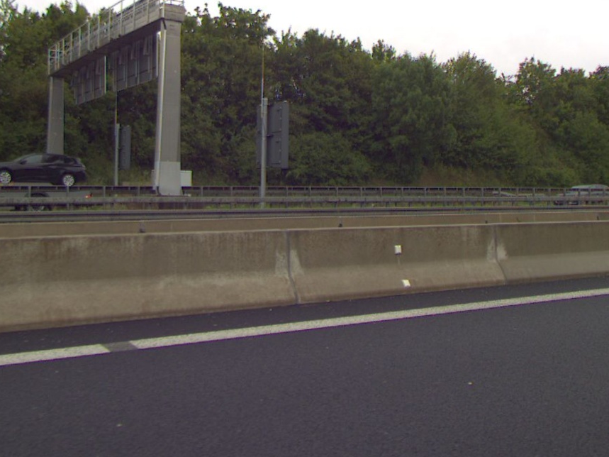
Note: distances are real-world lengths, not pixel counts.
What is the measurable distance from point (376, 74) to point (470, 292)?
4909 cm

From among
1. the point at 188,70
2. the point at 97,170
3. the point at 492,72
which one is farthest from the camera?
the point at 492,72

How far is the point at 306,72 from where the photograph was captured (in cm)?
5498

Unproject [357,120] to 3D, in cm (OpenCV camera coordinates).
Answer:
(426, -838, 5653)

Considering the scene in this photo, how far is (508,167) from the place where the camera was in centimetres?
6666

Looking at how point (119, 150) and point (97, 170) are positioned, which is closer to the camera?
point (97, 170)

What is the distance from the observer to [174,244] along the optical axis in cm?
734

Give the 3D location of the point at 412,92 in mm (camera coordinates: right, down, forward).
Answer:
(8353, -10258, 54788)

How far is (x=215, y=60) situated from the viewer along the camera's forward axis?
51197mm

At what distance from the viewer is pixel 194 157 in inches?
1957

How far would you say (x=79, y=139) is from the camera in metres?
43.5

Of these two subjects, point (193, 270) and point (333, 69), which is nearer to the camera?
point (193, 270)

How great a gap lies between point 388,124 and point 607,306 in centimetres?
4848

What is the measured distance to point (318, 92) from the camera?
54218 millimetres

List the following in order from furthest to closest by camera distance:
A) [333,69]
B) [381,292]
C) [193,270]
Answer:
1. [333,69]
2. [381,292]
3. [193,270]

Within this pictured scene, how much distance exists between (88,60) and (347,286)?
99.4 ft

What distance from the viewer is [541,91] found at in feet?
244

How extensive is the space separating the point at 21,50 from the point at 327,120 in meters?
23.3

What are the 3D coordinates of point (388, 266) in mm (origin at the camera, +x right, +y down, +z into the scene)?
(1040, 453, 9013)

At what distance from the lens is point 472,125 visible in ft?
208

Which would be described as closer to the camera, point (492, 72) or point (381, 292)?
point (381, 292)

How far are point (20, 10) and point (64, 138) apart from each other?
8.57m

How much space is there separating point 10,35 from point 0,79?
324 centimetres
